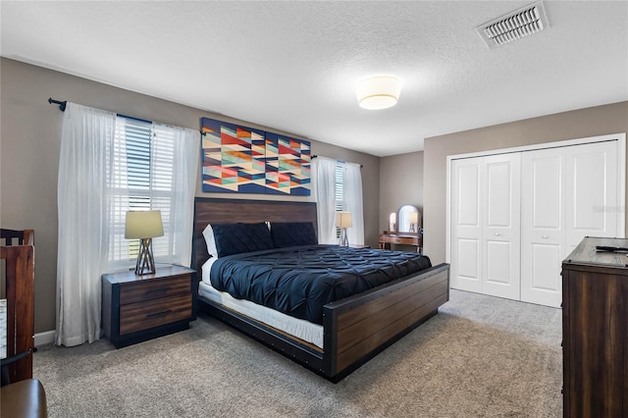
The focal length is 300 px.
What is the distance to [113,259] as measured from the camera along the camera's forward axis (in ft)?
9.90

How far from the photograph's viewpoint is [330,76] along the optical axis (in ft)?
9.22

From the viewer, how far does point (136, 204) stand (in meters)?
3.18

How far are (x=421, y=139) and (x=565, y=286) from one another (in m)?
4.27

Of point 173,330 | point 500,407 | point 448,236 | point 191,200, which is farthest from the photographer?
point 448,236

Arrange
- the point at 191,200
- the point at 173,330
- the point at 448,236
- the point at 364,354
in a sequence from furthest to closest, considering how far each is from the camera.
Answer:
1. the point at 448,236
2. the point at 191,200
3. the point at 173,330
4. the point at 364,354

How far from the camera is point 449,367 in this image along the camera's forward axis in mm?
2316

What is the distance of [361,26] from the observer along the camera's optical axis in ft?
6.74

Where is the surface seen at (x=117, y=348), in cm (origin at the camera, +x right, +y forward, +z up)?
(-172, 261, -122)

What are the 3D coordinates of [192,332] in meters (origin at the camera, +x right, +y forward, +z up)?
(-1.21, 2.98, -1.23)

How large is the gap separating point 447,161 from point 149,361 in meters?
4.68

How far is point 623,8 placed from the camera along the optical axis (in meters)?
1.86

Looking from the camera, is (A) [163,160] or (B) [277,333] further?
(A) [163,160]

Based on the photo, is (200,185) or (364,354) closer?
(364,354)

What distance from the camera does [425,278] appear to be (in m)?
3.14

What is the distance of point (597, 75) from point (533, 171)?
1.49 m

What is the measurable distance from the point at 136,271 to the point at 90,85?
1.87m

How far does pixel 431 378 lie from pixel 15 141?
3.86 meters

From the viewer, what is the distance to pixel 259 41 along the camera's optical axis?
2248 mm

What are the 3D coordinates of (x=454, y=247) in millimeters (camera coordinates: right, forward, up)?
(2251, 4781, -620)

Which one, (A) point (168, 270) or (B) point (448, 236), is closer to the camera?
(A) point (168, 270)

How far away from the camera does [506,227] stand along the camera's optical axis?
14.0ft

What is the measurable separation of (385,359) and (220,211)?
2.61 m
